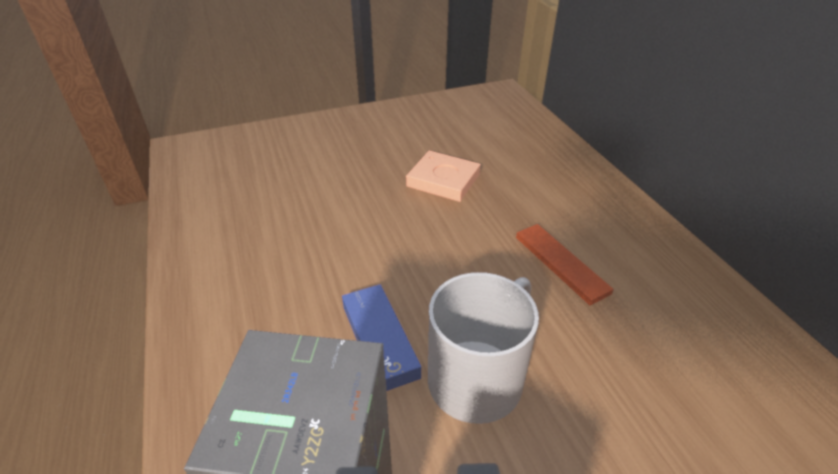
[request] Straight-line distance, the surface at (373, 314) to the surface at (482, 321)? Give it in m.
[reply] 0.107
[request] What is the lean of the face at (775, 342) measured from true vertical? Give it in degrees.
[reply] 90
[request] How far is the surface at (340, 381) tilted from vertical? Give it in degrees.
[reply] 90
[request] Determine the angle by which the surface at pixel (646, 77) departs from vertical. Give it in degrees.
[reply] 0
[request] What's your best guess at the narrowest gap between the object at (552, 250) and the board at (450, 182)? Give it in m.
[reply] 0.094
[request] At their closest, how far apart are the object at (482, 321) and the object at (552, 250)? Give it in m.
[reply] 0.087
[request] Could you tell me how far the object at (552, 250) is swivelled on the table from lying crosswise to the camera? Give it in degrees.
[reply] 60
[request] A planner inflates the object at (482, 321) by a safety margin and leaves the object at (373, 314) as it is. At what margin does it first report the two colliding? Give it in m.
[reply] 0.006
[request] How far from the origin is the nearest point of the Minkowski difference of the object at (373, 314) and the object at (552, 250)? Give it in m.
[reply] 0.182
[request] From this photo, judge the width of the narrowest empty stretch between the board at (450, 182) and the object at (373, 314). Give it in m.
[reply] 0.190
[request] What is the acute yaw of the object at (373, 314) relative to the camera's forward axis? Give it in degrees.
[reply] 23
